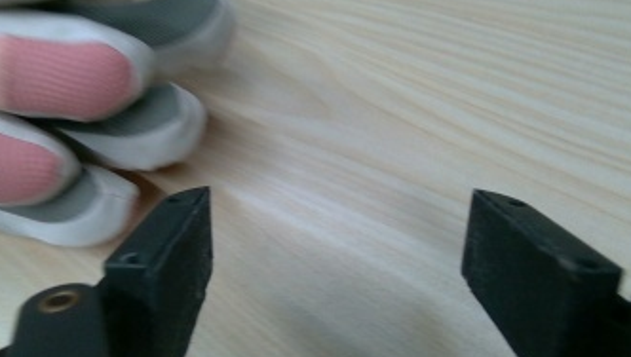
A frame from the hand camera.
<question>How far does the camera sit from the surface at x=6, y=272?
A) 9 centimetres
B) 6 centimetres
C) 14 centimetres</question>
<answer>C) 14 centimetres</answer>
<question>I need to know: is the surface at x=337, y=50 nearer the camera than the surface at x=227, y=321 is?
A) Yes
B) No</question>
<answer>B) No</answer>
<question>How far into the scene is the surface at x=261, y=137, counting from the camera?
A) 11 centimetres
B) 17 centimetres
C) 7 centimetres</question>
<answer>B) 17 centimetres</answer>
<question>checking depth order, the surface at x=616, y=31 or the surface at x=16, y=67 nearer the camera?
A) the surface at x=16, y=67
B) the surface at x=616, y=31</question>
<answer>A) the surface at x=16, y=67</answer>
<question>Can you tell how far the surface at x=350, y=350 is from the camera?
A) 3 centimetres
B) 27 centimetres
C) 6 centimetres
D) 12 centimetres</question>
<answer>D) 12 centimetres</answer>
